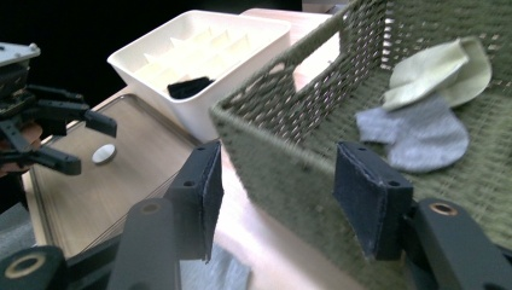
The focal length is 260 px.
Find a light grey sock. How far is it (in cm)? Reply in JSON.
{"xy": [420, 129], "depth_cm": 24.4}
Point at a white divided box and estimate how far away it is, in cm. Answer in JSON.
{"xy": [245, 38], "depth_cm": 44.3}
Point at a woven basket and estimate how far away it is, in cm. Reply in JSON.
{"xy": [283, 125], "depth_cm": 25.7}
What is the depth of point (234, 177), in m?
0.30
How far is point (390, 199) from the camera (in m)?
0.07
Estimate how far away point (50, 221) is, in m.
0.32
